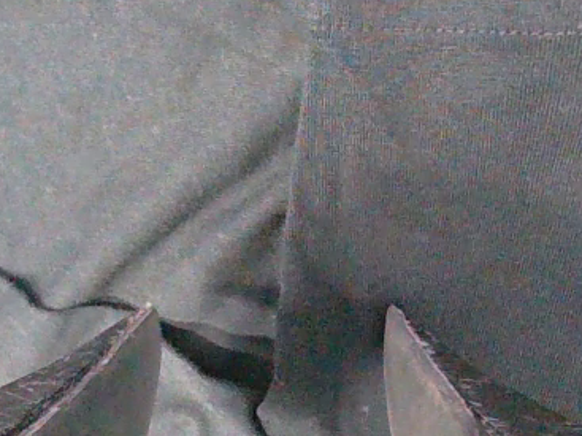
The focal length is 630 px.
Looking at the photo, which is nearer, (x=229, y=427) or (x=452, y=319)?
(x=452, y=319)

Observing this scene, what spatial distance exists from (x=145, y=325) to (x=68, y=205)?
5.9 centimetres

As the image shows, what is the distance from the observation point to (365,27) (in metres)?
0.124

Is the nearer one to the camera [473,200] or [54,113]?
[473,200]

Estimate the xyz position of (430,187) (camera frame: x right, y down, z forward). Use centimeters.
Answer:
(2.9, -0.6, 13.0)

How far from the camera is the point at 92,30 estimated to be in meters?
0.151

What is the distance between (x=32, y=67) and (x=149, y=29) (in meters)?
0.039

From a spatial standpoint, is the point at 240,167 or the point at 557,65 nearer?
the point at 557,65

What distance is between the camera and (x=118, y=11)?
147 millimetres

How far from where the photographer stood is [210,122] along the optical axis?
0.480ft

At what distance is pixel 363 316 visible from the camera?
145 mm

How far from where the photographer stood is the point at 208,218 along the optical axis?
0.157 m

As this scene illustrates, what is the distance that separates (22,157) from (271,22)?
0.087 m

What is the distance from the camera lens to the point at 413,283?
139 mm

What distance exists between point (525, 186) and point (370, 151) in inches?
1.25

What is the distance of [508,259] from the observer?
0.129 meters

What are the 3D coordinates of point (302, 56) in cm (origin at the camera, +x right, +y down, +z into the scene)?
(0.2, -3.3, 13.1)

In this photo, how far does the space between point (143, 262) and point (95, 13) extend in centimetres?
6.5

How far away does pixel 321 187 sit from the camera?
5.30 inches

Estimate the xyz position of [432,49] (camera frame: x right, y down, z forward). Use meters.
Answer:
(0.027, -0.033, 0.122)

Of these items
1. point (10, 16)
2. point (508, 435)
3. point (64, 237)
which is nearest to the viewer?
point (508, 435)

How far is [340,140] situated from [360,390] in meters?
0.065

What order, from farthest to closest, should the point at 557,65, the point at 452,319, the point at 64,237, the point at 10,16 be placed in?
1. the point at 64,237
2. the point at 10,16
3. the point at 452,319
4. the point at 557,65
